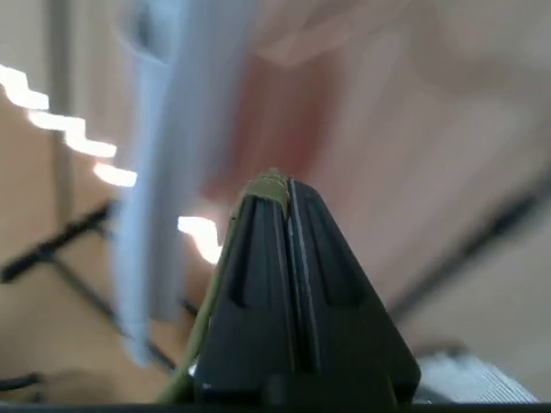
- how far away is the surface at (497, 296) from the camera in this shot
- Maybe 82.8 cm.
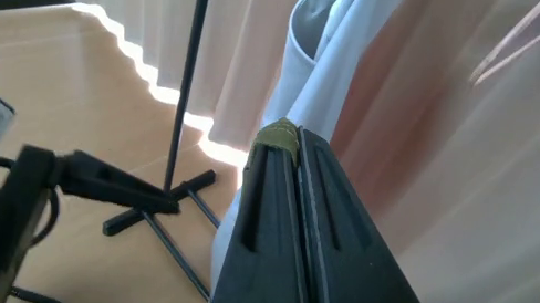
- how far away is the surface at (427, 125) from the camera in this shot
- Maybe 73.3 cm.
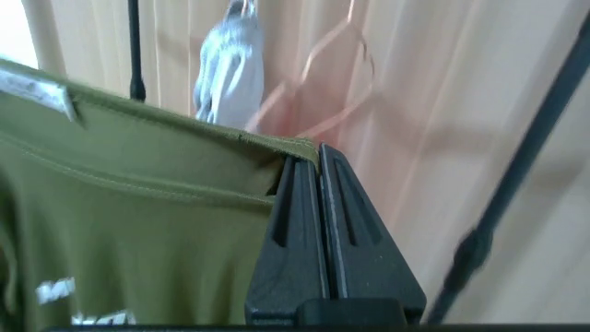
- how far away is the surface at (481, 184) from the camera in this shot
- Maybe 62.4 cm.
